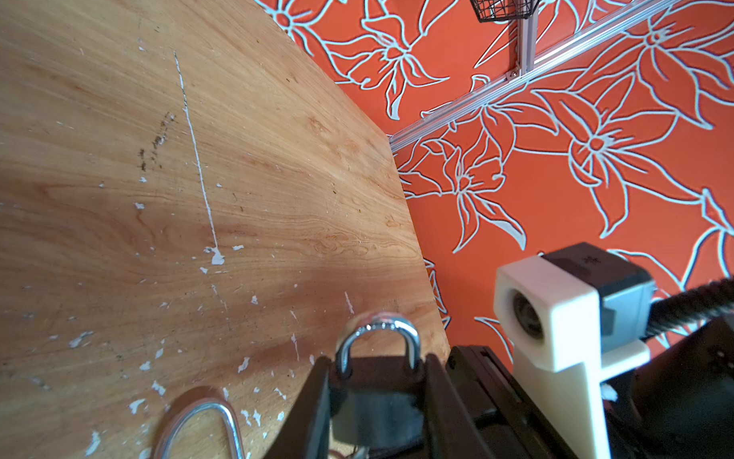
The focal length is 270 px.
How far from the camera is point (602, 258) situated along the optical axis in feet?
0.349

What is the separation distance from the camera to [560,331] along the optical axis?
0.094m

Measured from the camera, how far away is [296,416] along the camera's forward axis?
69 millimetres

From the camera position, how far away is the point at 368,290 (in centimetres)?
39.5

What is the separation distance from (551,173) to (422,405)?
2.380 feet

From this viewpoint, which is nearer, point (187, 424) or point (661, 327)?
point (661, 327)

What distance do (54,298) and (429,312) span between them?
55.7cm

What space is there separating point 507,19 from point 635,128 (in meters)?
0.461

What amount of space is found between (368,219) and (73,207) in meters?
0.364

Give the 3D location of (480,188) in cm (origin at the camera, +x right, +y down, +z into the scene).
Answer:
(30.7, -10.4, 71.5)

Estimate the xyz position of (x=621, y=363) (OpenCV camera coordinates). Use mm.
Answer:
(97, 47, 102)

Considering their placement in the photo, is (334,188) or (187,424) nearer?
(187,424)

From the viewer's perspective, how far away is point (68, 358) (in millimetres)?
133

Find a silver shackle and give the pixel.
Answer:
[379, 331]

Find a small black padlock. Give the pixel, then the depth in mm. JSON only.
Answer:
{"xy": [374, 397], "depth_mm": 78}

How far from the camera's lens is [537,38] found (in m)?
0.599

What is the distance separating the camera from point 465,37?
1.820ft

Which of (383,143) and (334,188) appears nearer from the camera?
(334,188)

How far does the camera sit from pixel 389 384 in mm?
80
